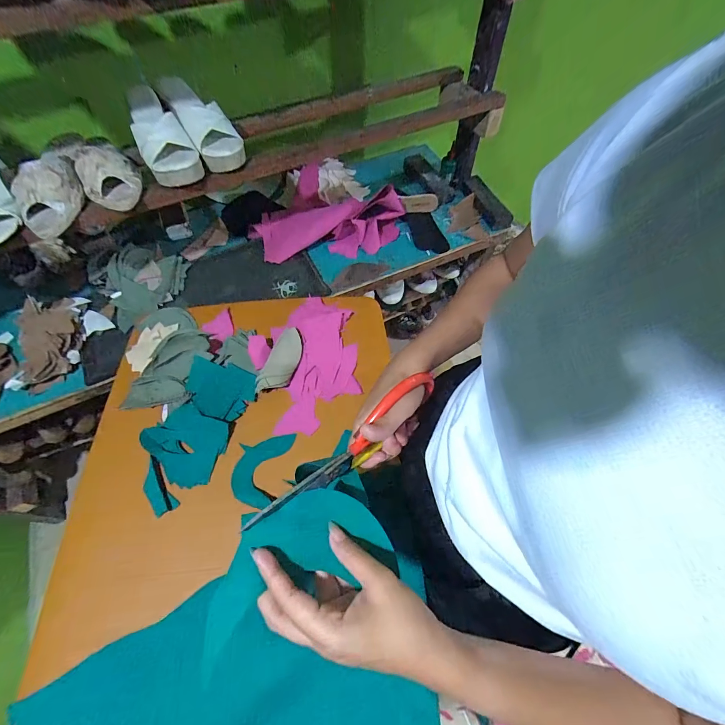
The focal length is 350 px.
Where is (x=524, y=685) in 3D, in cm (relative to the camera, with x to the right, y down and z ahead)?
(10.4, 20.9, 22.0)

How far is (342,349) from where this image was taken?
62.2 cm

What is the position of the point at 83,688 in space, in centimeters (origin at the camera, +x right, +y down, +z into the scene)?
(-32.8, 38.3, 39.4)

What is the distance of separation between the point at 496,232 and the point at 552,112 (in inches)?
12.40

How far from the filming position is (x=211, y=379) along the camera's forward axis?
1.890 feet

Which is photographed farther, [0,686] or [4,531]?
[4,531]

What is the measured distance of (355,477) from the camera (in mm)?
322

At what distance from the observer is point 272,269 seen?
2.913 ft

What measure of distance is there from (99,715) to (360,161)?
1.29 m

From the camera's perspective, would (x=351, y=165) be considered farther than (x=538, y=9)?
Yes

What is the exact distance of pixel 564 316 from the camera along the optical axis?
0.20 m

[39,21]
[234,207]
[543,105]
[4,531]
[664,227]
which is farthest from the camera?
[4,531]

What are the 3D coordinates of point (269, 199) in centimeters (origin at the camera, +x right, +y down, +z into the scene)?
(-27.5, -47.6, 104.4)

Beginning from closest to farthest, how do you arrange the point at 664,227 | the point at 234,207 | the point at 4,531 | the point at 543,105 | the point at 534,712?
the point at 664,227
the point at 534,712
the point at 543,105
the point at 234,207
the point at 4,531

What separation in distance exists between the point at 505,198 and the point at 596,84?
12.73 inches

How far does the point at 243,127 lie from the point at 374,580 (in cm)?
93.2

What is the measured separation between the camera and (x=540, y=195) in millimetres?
288

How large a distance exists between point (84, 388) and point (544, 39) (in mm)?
1220

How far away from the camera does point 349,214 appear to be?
0.89 m

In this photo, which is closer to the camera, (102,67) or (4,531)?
(102,67)

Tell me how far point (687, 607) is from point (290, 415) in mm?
500

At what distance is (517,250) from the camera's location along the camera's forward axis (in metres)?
0.38

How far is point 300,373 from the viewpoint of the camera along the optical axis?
601 millimetres
